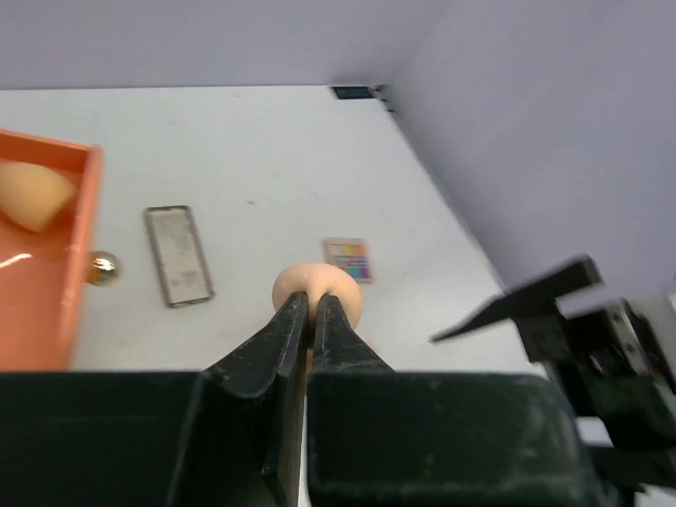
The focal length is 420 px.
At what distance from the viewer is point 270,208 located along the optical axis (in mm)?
603

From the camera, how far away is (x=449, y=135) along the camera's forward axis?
83.6 cm

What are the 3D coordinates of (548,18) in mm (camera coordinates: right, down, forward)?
(348, -380, 652)

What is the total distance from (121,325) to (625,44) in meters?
0.765

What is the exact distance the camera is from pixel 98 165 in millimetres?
257

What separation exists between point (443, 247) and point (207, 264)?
0.419 metres

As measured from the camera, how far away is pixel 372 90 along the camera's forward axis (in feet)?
2.843

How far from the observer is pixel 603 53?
611 mm

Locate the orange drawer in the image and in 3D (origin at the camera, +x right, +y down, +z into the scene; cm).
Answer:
[83, 243], at (-13.2, -0.8, 22.1)

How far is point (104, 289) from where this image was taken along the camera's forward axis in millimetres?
448

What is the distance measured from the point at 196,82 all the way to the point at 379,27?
0.338 m

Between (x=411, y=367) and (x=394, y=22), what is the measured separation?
1.959ft

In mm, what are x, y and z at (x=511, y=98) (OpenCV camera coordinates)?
(321, -280, 726)

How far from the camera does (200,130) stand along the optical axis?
608 millimetres

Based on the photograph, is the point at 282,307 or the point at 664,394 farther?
the point at 664,394

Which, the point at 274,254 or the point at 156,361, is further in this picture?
the point at 274,254

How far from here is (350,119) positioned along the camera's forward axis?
0.784 m

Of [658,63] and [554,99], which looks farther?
[554,99]
